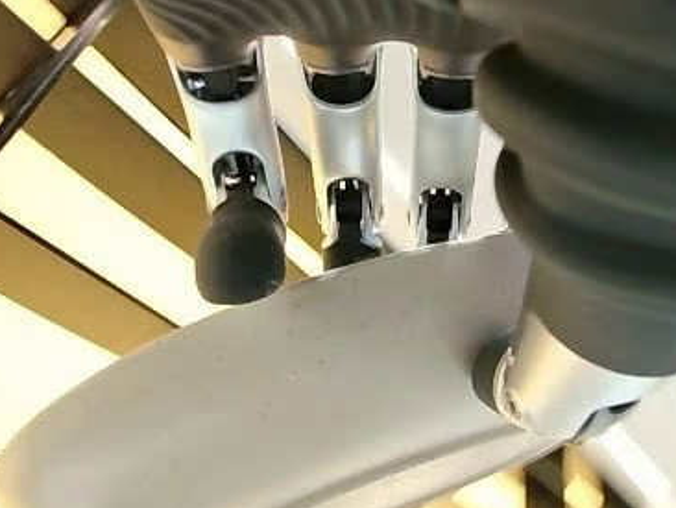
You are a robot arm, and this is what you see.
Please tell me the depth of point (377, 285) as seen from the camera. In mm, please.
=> About 125mm
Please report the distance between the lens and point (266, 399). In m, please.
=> About 0.124m
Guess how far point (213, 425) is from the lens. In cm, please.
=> About 12.6cm
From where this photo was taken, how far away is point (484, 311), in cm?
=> About 11.8cm
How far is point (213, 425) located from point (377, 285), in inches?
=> About 1.9in
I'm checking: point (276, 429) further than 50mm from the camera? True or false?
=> True
